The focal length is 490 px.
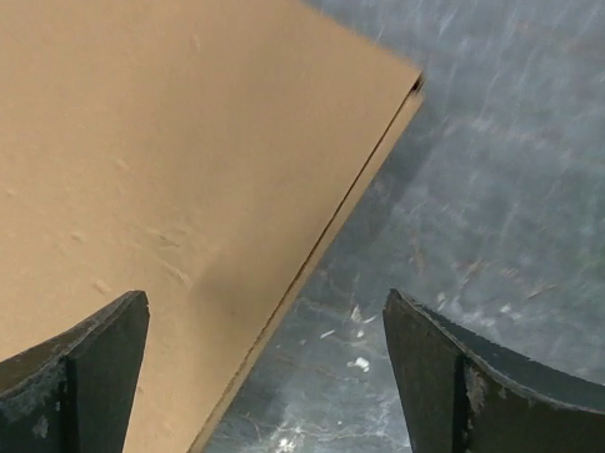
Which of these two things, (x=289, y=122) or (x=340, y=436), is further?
(x=340, y=436)

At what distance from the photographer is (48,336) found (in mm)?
182

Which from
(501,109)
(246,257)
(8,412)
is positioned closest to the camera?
(8,412)

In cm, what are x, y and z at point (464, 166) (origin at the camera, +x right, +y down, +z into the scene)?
(7.8, -2.9, 24.3)

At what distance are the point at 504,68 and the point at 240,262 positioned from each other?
0.161 m

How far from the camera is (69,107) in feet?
0.604

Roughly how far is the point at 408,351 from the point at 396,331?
0.45 inches

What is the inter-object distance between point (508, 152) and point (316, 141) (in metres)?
0.111

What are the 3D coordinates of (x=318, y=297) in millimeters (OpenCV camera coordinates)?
(8, 36, 247)

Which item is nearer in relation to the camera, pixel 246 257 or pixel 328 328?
pixel 246 257

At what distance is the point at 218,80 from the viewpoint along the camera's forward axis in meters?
0.184

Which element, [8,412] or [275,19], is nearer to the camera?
[8,412]

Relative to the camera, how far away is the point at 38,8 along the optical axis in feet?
0.606

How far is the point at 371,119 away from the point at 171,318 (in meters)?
0.106

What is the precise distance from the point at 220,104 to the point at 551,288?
180 millimetres

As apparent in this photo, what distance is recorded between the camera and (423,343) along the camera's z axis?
118 millimetres

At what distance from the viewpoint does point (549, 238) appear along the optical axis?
0.242 m

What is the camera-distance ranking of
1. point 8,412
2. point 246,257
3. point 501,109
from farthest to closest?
point 501,109, point 246,257, point 8,412

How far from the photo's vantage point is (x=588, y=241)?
241mm

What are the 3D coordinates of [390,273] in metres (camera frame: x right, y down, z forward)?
(0.044, 0.024, 0.246)

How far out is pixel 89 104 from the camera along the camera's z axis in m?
0.184

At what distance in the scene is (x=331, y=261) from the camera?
247mm

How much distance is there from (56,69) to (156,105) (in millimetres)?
42
